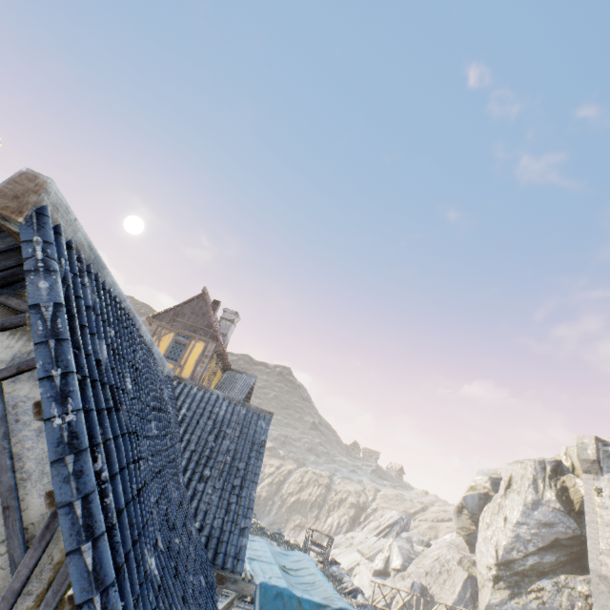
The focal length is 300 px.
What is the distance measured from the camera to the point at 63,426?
4.84 ft

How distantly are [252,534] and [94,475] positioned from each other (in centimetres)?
2527

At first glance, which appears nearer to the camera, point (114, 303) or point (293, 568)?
point (114, 303)

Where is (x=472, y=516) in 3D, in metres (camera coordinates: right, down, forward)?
(19.74, 24.92, 36.00)

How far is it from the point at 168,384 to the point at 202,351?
11580 mm

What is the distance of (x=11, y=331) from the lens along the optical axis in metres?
2.21

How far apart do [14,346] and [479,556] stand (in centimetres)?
4303

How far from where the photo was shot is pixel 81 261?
2.28 meters

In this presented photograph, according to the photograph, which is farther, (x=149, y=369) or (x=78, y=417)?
(x=149, y=369)

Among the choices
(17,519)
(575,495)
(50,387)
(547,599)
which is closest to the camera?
(50,387)

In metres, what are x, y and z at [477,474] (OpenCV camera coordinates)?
(21.98, 21.62, 38.97)

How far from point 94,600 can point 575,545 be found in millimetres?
38144

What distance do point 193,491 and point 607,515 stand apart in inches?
1263

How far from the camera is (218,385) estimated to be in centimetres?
2248

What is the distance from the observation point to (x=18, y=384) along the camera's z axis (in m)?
2.11

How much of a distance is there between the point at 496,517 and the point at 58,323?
4250cm

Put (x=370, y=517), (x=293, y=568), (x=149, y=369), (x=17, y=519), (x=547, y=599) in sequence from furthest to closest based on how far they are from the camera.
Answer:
1. (x=370, y=517)
2. (x=547, y=599)
3. (x=293, y=568)
4. (x=149, y=369)
5. (x=17, y=519)

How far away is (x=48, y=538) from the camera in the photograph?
1859 millimetres

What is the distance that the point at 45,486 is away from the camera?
6.45 ft

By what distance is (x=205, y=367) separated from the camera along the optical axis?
1827 cm

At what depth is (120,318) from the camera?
3.09 m

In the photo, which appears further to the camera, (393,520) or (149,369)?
(393,520)

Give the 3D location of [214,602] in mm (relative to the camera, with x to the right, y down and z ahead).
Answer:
(-1267, 4189, 4289)
